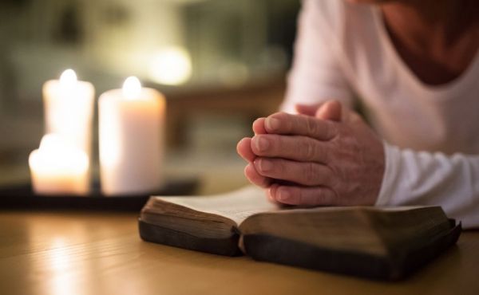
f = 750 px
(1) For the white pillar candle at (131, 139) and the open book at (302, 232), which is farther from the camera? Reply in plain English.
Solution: The white pillar candle, I'd say.
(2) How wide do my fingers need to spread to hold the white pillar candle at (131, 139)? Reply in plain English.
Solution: Roughly 7.5 cm.
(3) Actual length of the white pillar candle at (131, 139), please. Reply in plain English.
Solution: I'd put the white pillar candle at (131, 139) at 13.7 cm.
